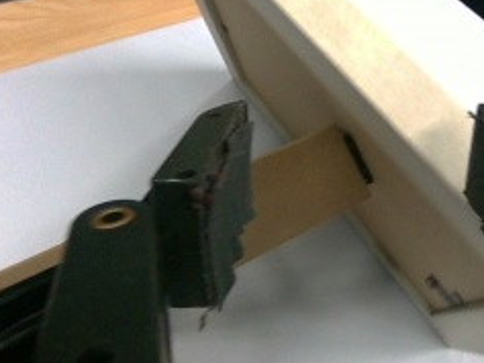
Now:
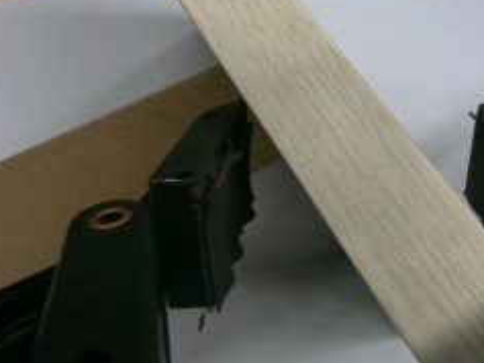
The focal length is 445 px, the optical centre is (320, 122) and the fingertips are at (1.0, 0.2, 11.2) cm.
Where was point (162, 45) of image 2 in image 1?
[197, 101]
